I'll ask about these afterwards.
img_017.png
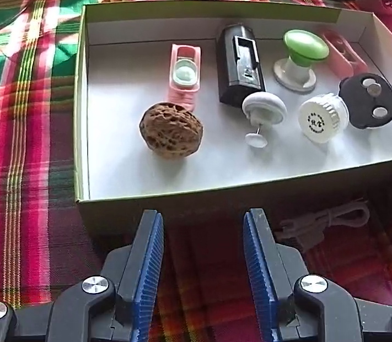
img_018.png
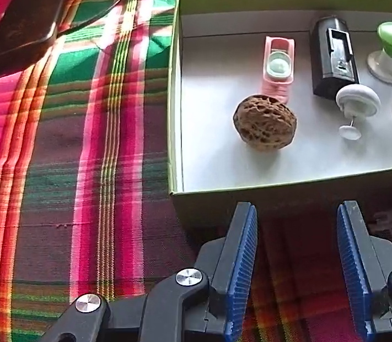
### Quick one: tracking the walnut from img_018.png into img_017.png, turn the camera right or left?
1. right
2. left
2. left

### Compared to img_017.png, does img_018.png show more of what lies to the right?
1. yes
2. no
2. no

